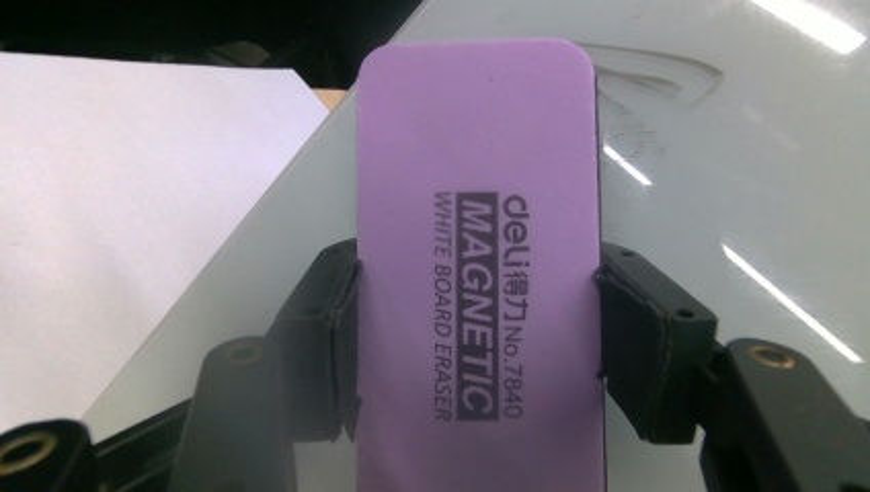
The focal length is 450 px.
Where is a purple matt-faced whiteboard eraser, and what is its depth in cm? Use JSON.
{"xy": [481, 423], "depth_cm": 8.5}
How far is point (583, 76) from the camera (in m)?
0.084
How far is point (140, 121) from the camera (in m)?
0.344
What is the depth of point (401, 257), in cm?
8.6
